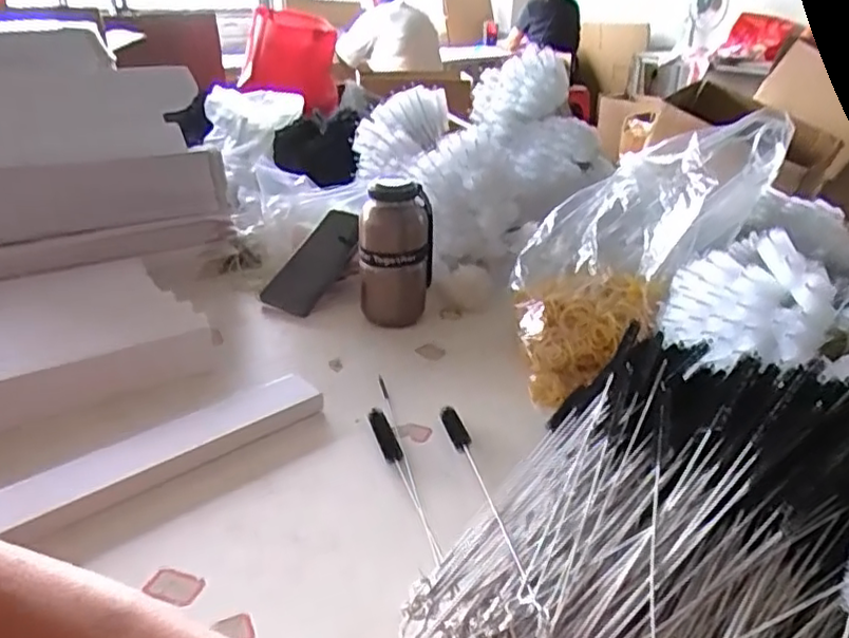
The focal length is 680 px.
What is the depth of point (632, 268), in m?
0.644
